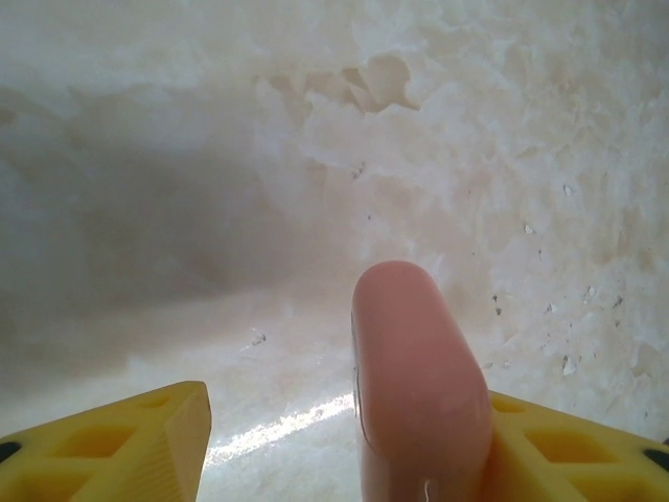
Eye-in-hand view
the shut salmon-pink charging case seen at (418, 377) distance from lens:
6.6 centimeters
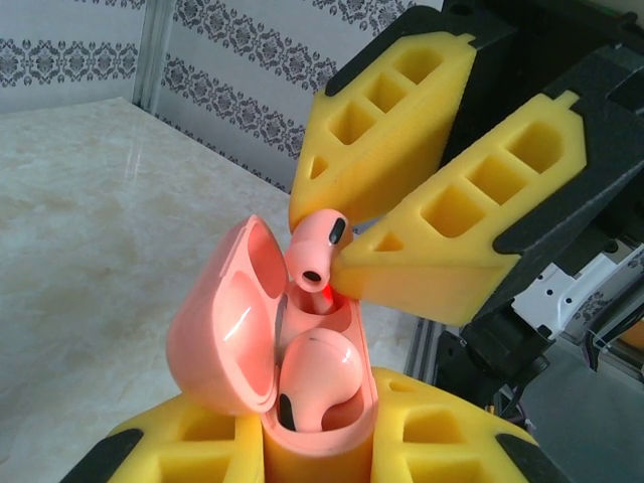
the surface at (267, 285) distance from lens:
9.5 centimeters
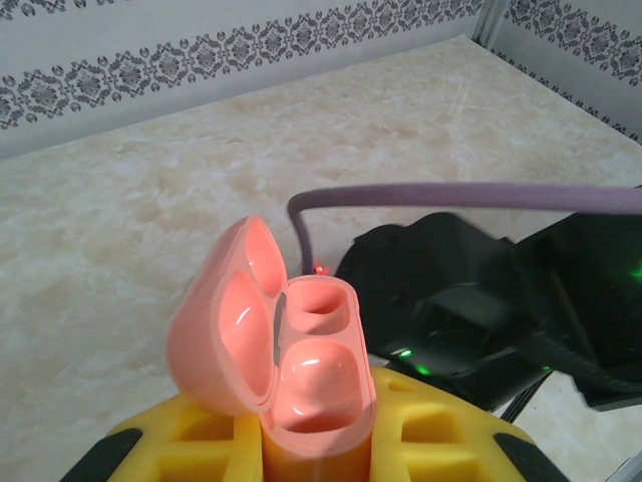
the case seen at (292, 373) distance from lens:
7.7 centimeters
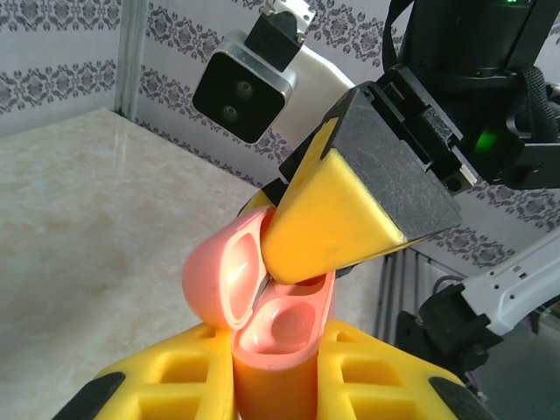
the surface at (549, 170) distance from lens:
20.8 centimeters
